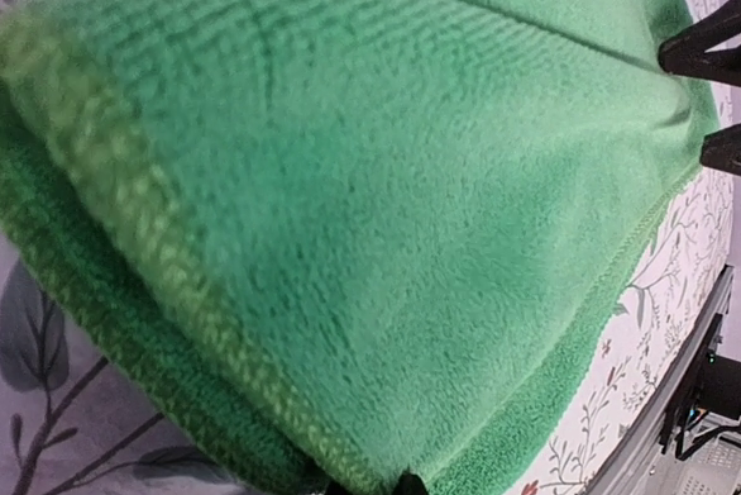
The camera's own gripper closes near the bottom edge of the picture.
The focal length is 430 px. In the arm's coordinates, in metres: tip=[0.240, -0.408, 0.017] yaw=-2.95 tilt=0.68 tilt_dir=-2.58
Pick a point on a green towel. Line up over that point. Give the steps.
Green towel: at (349, 212)
Where the gripper would land: (376, 490)
Gap right in the picture ≈ -0.008 m
Gap up in the picture ≈ 0.065 m
Picture right, in the arm's axes = (cos(yaw), sin(yaw)) = (cos(-2.95), sin(-2.95)) = (-0.982, -0.190)
Picture up, in the arm's axes = (-sin(yaw), cos(yaw)) = (0.190, -0.982)
Move = gap right * picture right + gap up * picture up = -0.008 * (-0.982, -0.190) + 0.065 * (0.190, -0.982) = (0.020, -0.062) m
Goal = tip + move = (0.240, -0.408) + (0.020, -0.062) = (0.260, -0.470) m
Distance to move = sqrt(0.020^2 + (-0.062)^2) = 0.065 m
Lined up to begin with (within 0.02 m)? 0.065 >= 0.02, so no
